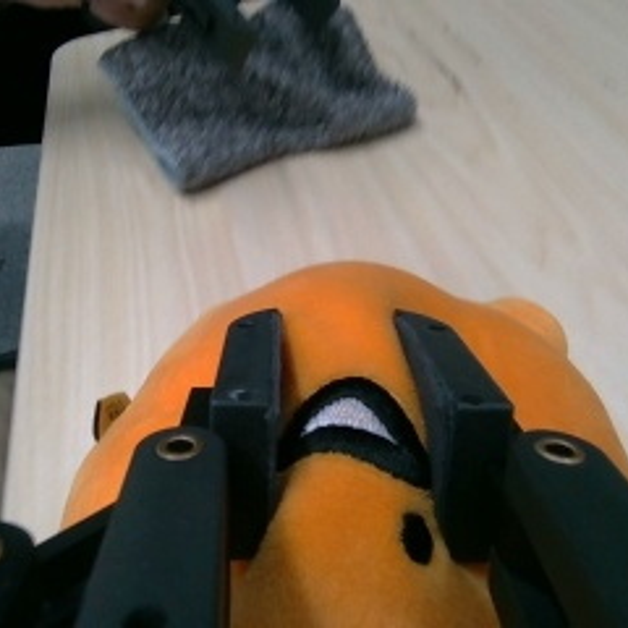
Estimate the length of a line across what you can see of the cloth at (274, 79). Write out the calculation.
Real span ~ 14.2 cm
Endpoints: (131, 122), (367, 52)
Span in pixels = sqrt((367 - 131)**2 + (122 - 52)**2) = 246 px
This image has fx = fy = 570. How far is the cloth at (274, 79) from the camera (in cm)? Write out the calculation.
Depth = focal length * real span / span in pixels = 570 * 14.2 / 246 = 32.9 cm
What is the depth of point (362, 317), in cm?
10.0
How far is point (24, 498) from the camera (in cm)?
21.1
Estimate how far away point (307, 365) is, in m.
0.091
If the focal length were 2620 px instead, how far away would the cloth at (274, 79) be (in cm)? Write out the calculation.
Depth = focal length * real span / span in pixels = 2620 * 14.2 / 246 = 151.2 cm
